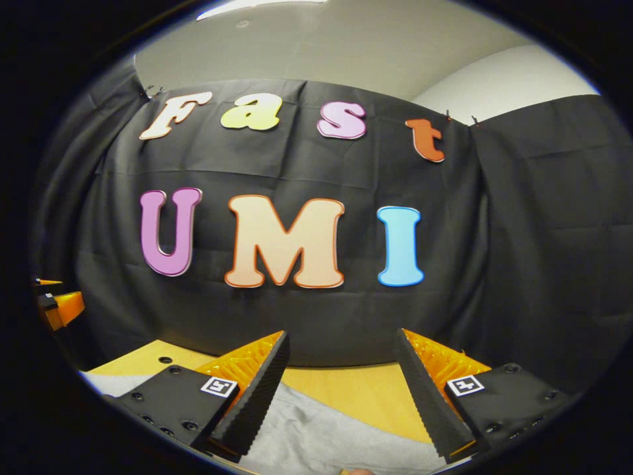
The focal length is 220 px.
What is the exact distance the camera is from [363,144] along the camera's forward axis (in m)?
0.765

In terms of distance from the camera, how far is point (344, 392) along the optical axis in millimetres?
452

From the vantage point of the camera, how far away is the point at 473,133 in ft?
2.750

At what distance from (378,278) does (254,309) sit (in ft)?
1.404

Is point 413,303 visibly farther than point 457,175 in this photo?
No

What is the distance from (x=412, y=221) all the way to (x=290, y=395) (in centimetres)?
76.3

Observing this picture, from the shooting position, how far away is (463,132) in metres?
0.870

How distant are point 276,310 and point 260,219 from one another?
33.0 cm

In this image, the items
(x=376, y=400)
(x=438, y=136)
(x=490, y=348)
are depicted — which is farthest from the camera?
(x=438, y=136)

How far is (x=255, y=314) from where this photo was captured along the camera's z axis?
62.4 cm

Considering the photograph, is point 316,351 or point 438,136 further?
point 438,136

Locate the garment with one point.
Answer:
[310,435]

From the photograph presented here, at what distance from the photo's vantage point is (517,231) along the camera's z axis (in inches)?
22.32

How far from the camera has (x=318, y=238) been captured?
2.201 feet

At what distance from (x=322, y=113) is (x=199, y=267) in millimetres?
838

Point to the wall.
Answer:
[548, 251]

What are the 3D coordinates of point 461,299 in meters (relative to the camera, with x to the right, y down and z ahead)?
(0.571, 0.281, 0.660)

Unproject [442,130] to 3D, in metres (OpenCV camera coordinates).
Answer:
(0.655, -0.679, 0.858)

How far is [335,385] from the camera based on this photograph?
0.494 meters
